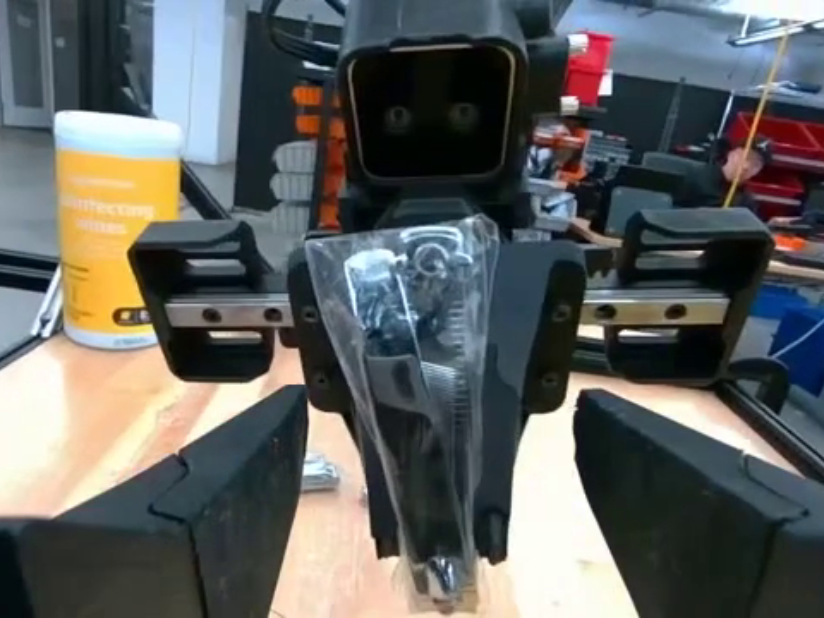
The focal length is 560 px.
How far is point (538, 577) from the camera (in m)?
0.341
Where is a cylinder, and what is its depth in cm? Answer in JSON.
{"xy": [117, 151], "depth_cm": 47.4}
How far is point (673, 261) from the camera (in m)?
0.169
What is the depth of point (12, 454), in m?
0.375
